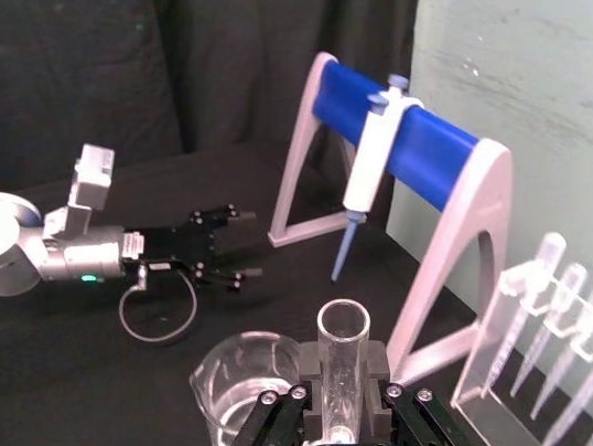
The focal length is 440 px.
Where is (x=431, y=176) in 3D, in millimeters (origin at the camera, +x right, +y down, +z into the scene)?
(123, -43, 391)

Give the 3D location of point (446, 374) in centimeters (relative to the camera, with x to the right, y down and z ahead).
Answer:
(17.0, 17.1, 48.4)

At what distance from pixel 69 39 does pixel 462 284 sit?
2.961ft

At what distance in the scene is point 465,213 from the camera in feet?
1.152

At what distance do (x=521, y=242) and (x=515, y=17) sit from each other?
0.391 metres

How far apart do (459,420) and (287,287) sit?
0.867ft

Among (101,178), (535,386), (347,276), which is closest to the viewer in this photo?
(101,178)

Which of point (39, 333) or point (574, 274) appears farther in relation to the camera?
point (39, 333)

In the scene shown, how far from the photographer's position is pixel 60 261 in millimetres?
444

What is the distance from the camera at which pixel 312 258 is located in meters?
0.645

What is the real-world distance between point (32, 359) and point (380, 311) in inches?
16.35

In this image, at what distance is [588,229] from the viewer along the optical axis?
0.673m

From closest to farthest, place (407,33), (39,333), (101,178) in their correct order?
1. (101,178)
2. (39,333)
3. (407,33)

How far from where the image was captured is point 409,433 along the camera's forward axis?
12.4cm

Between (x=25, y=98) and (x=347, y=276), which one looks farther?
(x=25, y=98)

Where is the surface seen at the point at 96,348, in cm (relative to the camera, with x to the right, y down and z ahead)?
(-23.2, 14.6, 50.9)

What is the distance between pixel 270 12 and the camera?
79.7cm

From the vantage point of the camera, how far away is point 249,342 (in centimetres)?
38.2

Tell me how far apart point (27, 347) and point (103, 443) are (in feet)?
0.553

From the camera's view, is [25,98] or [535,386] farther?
[25,98]

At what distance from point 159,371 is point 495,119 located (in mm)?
689

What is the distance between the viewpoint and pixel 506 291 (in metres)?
0.346

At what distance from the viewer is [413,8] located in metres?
0.808
